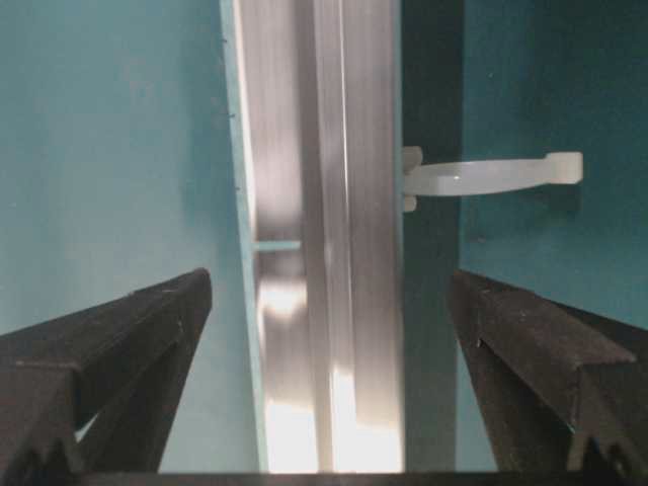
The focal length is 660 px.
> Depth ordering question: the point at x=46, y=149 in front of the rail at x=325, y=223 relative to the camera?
no
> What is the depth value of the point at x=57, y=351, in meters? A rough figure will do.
0.10 meters
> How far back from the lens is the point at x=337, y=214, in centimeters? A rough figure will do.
13 centimeters
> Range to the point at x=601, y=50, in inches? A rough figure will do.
7 inches
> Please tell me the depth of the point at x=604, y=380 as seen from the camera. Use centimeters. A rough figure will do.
9 centimeters
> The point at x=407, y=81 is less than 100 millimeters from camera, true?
no
